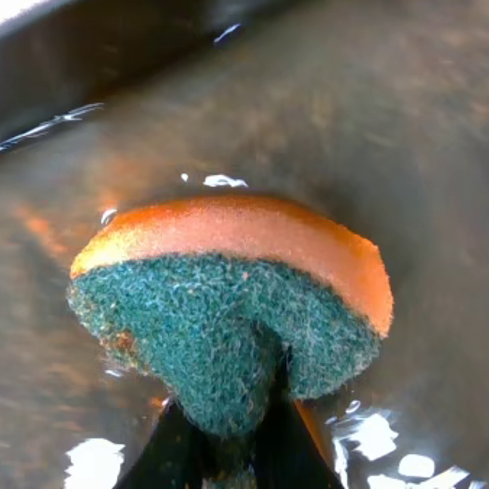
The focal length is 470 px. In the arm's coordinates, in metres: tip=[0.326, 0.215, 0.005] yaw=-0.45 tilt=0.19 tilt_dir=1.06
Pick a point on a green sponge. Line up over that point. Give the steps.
Green sponge: at (198, 317)
Going straight down, the gripper lands at: (229, 396)
Offset right in the image ≈ -0.006 m
Offset up in the image ≈ 0.022 m
Image right, in the arm's axes = (cos(yaw), sin(yaw)) = (cos(-0.45), sin(-0.45)) = (0.900, -0.435)
Image up, in the arm's axes = (-sin(yaw), cos(yaw)) = (0.435, 0.900)
Move = offset right · image right + offset up · image up = -0.006 · (0.900, -0.435) + 0.022 · (0.435, 0.900) = (0.004, 0.022) m
Goal = tip + move = (0.326, 0.215) + (0.004, 0.022) = (0.330, 0.237) m
Length of the move = √(0.004² + 0.022²) = 0.022 m
Lined up before moving (within 0.02 m)? 0.022 ≥ 0.02, so no
